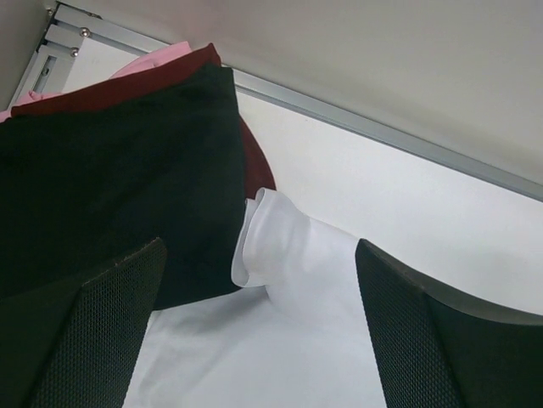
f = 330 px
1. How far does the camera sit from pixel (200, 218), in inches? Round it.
The depth is 11 inches.
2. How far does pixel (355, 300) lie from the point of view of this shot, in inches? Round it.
Roughly 16 inches.
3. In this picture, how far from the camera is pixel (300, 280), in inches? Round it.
Roughly 16 inches.
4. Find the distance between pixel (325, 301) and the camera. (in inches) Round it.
Close to 16 inches.
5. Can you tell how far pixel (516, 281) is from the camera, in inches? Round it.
The depth is 19 inches.
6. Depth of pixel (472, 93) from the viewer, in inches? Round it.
Roughly 15 inches.
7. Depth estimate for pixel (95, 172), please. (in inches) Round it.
Somewhere near 10 inches.
